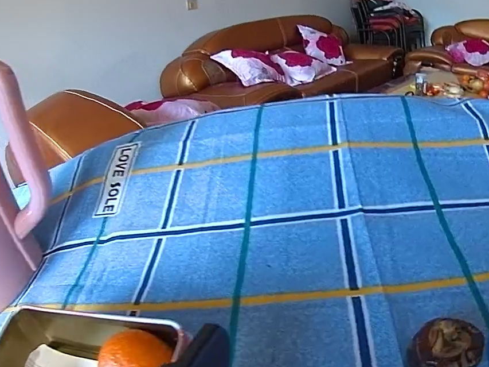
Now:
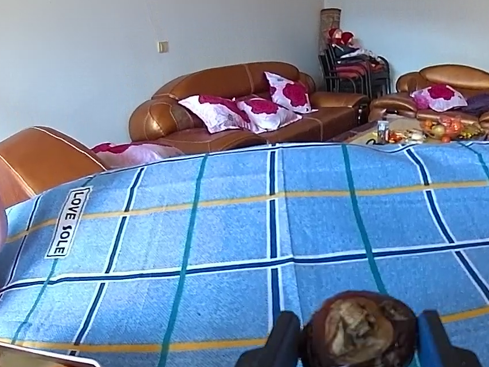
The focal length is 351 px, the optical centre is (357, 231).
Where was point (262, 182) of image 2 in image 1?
[323, 132]
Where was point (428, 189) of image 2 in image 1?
[488, 144]
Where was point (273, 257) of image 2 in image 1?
[341, 207]
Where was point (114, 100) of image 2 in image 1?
[143, 59]
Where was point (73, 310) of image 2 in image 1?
[129, 268]
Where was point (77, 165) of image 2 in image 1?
[113, 124]
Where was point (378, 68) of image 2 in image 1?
[411, 20]
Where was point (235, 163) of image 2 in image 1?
[294, 114]
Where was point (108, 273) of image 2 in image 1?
[165, 228]
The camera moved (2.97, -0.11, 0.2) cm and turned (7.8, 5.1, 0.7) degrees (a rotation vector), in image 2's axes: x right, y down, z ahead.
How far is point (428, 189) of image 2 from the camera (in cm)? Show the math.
Match in image 1: (488, 144)
Lens distortion: too large to triangulate
Depth ~ 34.9 cm
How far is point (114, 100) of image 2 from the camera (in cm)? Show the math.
Match in image 1: (143, 59)
Lens distortion: too large to triangulate
Depth ~ 184.8 cm
